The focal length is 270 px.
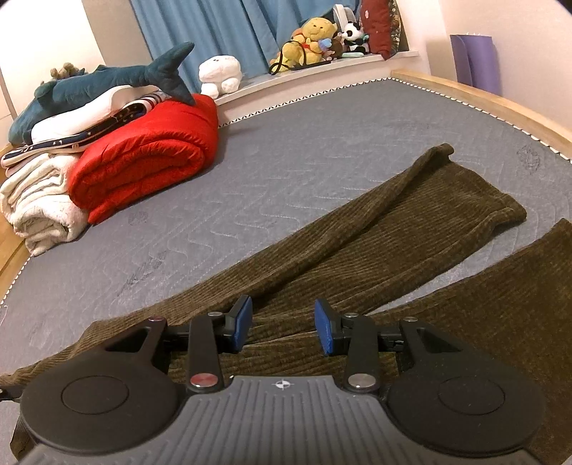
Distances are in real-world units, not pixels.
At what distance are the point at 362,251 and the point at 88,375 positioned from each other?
0.307m

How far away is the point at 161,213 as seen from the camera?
613mm

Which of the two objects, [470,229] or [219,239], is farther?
[219,239]

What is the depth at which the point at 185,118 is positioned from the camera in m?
0.686

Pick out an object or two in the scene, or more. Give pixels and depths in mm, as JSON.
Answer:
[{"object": "red quilt", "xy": [150, 164], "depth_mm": 670}]

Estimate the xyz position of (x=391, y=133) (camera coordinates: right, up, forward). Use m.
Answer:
(0.240, 0.245, 0.541)

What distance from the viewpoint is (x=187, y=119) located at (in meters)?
0.685

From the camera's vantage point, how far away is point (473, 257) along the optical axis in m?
0.250

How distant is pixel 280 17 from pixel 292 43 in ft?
1.492

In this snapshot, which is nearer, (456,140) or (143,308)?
(143,308)

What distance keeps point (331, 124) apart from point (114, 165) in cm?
63.3

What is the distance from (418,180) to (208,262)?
0.353m

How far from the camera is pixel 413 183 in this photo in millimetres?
375

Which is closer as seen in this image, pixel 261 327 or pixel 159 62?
pixel 261 327

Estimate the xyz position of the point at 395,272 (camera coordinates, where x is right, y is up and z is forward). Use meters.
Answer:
(0.121, -0.035, 0.276)

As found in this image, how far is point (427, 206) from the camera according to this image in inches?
13.21

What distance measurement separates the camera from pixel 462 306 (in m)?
0.209

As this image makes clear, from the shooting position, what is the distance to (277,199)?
0.474m
